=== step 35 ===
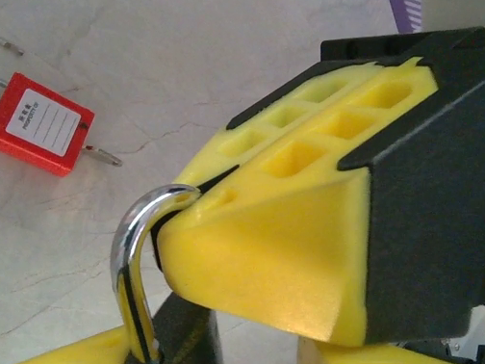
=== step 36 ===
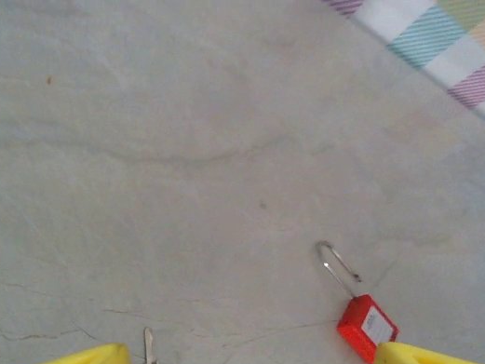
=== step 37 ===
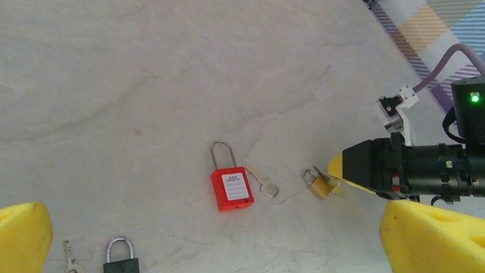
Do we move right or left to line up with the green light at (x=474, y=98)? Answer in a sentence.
I'd say right.
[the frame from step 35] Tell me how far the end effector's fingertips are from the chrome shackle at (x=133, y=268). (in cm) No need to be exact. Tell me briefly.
roughly 4 centimetres
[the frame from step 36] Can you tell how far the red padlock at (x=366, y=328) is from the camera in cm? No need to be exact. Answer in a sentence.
That's 30 centimetres.
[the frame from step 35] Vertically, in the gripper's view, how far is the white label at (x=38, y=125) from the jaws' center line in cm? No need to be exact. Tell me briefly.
2 centimetres up in the tool frame.
